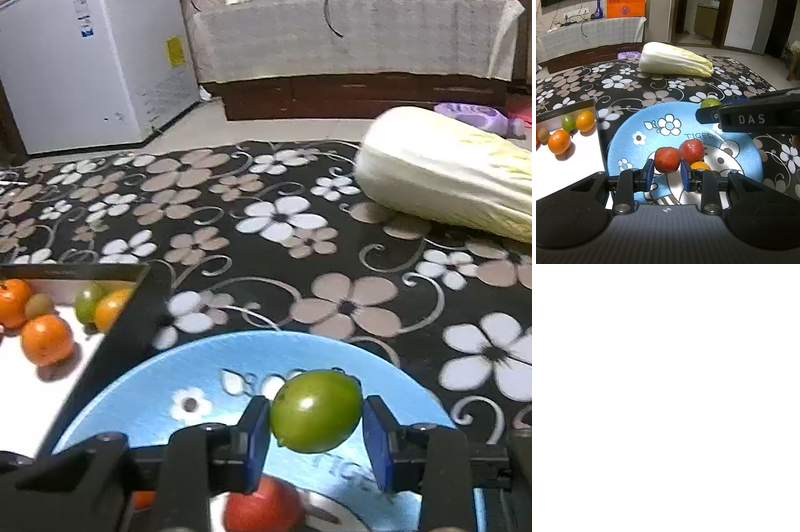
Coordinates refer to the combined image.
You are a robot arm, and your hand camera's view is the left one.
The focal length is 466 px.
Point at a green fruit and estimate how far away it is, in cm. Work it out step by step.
Position in the image: (317, 419)
Opposite edges: (316, 370), (316, 453)
Size in the image = 453 - 370 = 83 px
True size ~ 2.7 cm
Depth = focal length * true size / size in the image = 466 * 2.7 / 83 = 15.2 cm
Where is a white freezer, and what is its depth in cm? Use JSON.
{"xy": [94, 50], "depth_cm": 155.7}
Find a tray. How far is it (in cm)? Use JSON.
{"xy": [13, 269], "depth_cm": 33.9}
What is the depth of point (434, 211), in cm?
35.3
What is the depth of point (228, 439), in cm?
10.5
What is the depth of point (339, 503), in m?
0.20
